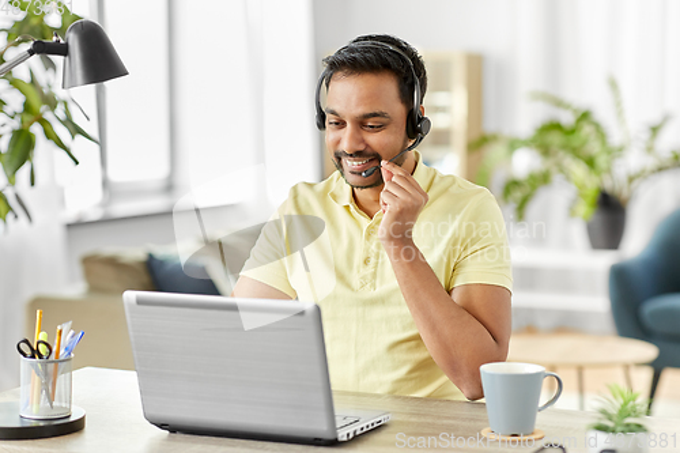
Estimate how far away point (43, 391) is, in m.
3.138
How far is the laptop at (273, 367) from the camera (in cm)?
300.2
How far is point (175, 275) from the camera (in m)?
6.089
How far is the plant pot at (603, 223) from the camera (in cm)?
866.4
